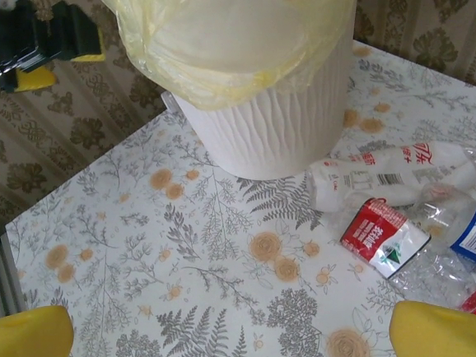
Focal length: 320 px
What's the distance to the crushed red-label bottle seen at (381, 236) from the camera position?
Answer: 31.3 centimetres
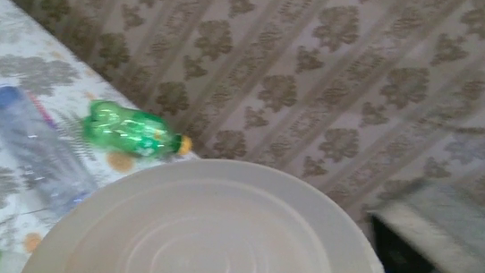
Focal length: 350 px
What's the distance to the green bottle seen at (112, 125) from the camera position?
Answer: 47.0 centimetres
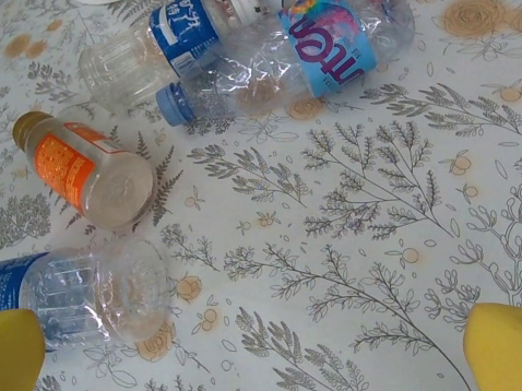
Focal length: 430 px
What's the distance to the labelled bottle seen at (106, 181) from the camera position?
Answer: 28.7 centimetres
